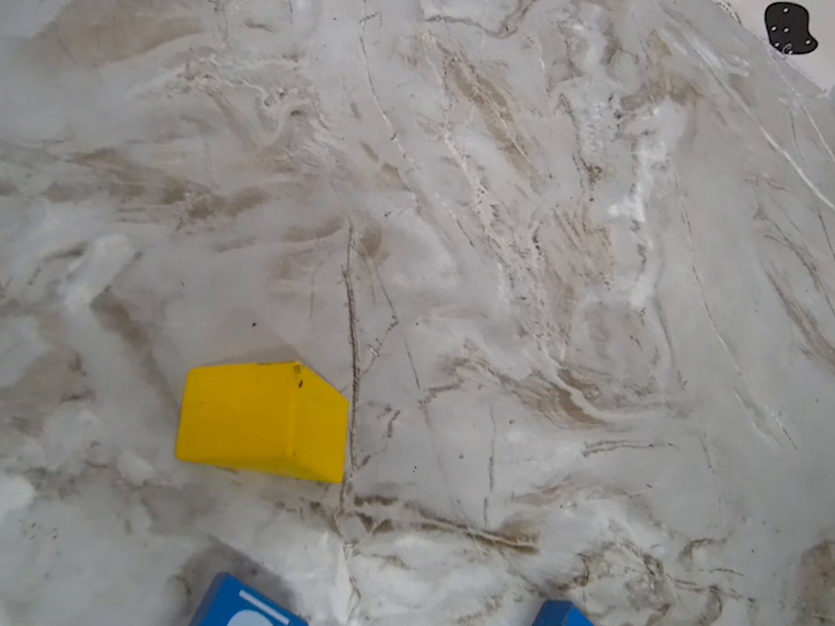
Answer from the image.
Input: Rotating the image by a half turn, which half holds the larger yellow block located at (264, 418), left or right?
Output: Right.
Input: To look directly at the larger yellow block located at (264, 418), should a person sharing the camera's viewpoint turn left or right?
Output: Left.
